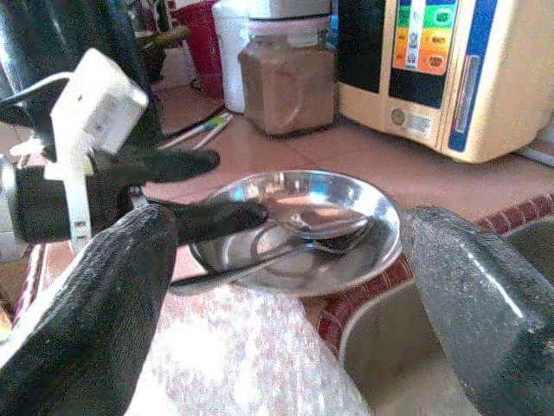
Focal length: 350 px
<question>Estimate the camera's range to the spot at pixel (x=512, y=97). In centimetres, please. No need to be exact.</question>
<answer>31</answer>
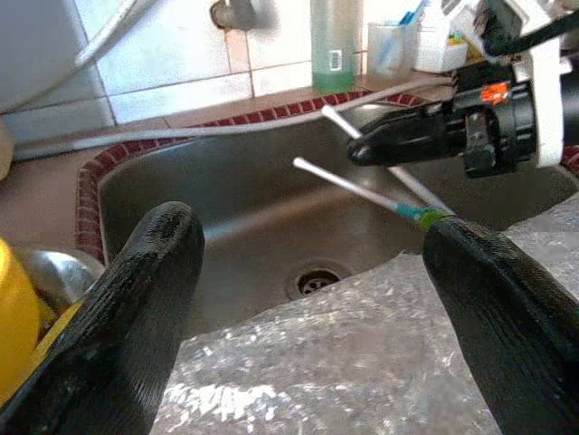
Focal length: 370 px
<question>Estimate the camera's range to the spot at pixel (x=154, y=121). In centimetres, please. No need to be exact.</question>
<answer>47</answer>
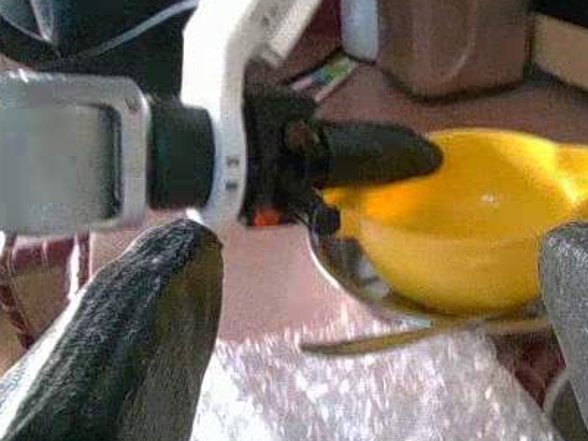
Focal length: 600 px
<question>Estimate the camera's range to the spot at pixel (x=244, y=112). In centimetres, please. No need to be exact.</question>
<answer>25</answer>
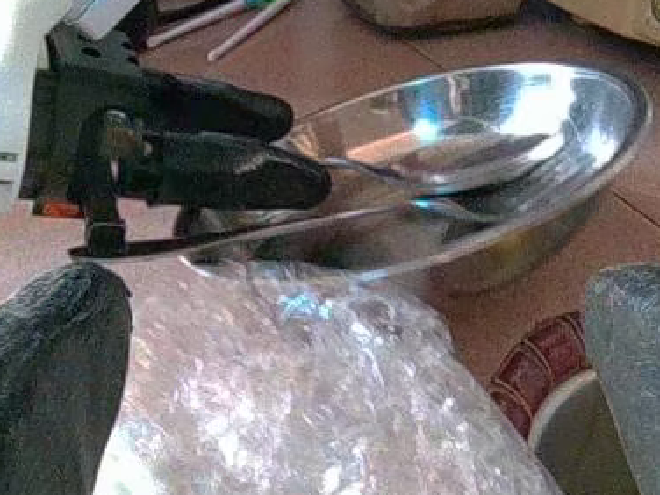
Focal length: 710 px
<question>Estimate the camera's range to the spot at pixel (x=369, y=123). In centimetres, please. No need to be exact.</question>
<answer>32</answer>
